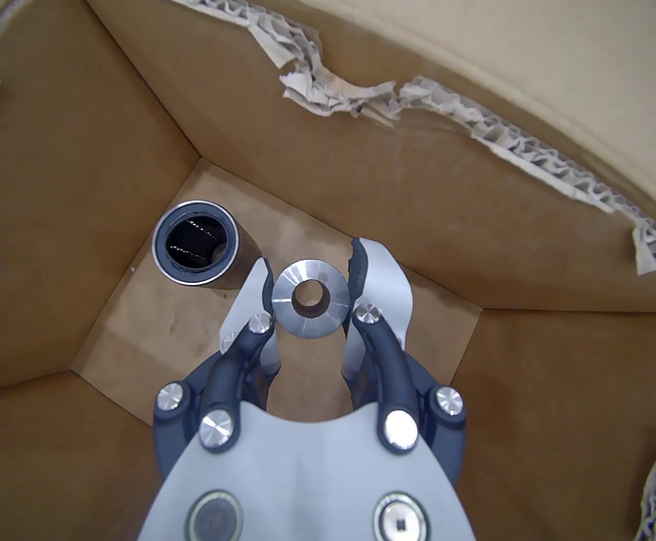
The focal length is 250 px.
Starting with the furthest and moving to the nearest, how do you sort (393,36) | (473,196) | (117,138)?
(117,138) > (473,196) > (393,36)

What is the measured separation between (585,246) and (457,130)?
0.219 feet

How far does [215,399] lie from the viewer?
2.57 inches

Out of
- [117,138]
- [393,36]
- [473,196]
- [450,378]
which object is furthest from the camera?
[450,378]

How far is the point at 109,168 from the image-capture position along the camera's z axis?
0.147 m

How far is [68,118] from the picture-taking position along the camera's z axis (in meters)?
0.111

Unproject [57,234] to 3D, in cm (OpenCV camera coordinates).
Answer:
(-15.6, -1.6, 13.4)

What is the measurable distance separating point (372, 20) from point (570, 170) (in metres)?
0.069

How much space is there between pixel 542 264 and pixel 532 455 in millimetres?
95

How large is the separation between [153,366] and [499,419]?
0.250 metres

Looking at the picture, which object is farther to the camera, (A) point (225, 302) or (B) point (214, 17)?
(A) point (225, 302)

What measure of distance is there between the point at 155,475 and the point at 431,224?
235mm

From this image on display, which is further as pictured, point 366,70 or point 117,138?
point 117,138

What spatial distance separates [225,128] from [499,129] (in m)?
0.142

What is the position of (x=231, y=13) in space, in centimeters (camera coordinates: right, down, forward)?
(-2.8, -7.8, 7.1)

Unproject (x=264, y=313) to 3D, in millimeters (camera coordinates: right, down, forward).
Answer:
(-22, 20, 92)

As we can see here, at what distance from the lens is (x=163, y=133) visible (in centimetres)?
17.1

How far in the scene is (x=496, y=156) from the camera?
7.0 centimetres

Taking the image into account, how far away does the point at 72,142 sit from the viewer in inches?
4.66

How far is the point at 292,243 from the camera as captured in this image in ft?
0.693

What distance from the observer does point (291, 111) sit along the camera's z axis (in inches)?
3.95

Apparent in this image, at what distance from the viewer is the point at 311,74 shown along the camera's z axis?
7.8cm

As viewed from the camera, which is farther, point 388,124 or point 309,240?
point 309,240
